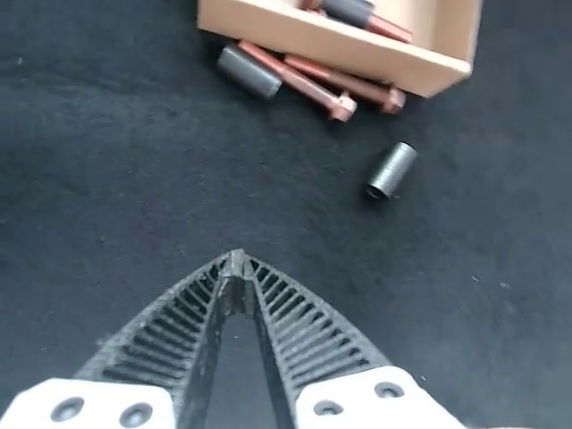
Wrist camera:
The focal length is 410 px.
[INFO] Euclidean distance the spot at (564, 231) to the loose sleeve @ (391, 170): 0.14 m
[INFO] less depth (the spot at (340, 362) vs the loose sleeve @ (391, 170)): the spot at (340, 362)
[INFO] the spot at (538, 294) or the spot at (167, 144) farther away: the spot at (538, 294)
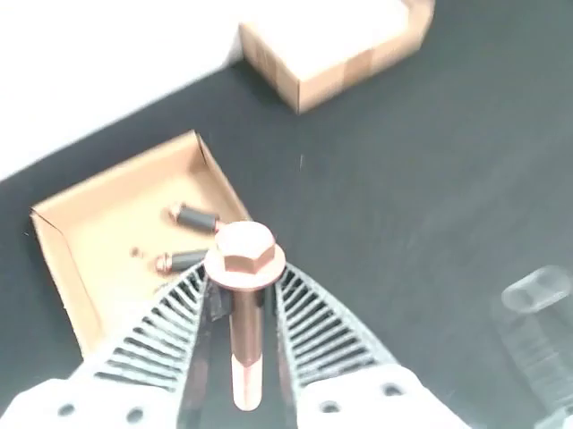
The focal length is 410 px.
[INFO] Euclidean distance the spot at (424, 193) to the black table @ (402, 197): 0.03 m
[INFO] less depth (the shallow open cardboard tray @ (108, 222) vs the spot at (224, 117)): the shallow open cardboard tray @ (108, 222)
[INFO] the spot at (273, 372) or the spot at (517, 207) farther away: the spot at (517, 207)
